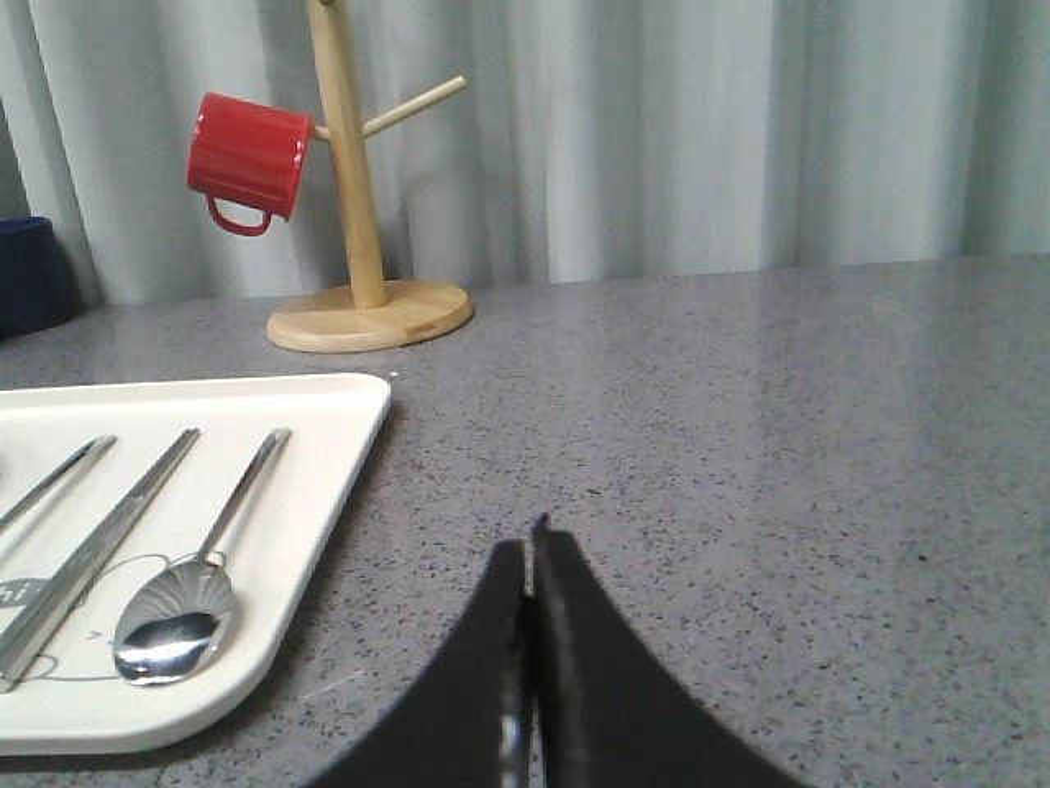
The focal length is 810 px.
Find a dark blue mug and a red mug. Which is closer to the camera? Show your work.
Dark blue mug: at (38, 283), depth ≈ 63.1 cm
Red mug: at (246, 146), depth ≈ 52.1 cm
Compare the depths: 52.1 < 63.1
Answer: red mug
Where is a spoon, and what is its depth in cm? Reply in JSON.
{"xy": [173, 627], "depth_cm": 26.5}
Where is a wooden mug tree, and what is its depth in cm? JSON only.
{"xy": [373, 312], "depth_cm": 58.4}
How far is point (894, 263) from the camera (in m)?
0.654
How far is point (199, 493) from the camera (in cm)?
36.8
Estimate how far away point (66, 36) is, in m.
0.628
